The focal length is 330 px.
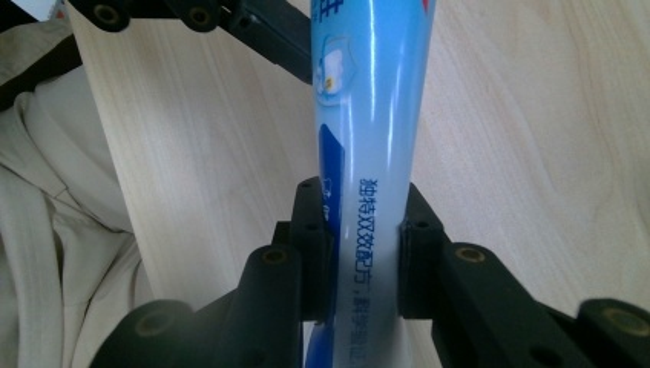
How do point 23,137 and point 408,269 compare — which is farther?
point 23,137

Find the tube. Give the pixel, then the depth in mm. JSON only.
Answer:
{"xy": [371, 154], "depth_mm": 71}

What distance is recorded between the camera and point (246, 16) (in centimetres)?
9.1

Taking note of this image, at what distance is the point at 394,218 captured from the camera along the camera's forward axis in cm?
7.7

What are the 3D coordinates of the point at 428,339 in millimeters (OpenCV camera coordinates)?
(55, 82, 174)

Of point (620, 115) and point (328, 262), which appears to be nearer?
point (328, 262)

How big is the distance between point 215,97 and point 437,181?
137mm

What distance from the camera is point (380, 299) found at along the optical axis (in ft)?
0.265

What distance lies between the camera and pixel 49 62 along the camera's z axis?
1.015 ft

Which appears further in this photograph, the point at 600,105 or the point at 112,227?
the point at 112,227

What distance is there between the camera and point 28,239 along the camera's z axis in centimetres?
29.1

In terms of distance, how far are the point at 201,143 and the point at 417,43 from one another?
165mm

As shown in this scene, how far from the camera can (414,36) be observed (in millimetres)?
62

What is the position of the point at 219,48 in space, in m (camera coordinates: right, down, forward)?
(-0.063, -0.082, 0.200)

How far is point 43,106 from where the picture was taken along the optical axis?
1.006ft

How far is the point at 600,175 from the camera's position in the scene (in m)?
0.162

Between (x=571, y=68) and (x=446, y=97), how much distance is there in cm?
6.1

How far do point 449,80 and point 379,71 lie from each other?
0.426 feet
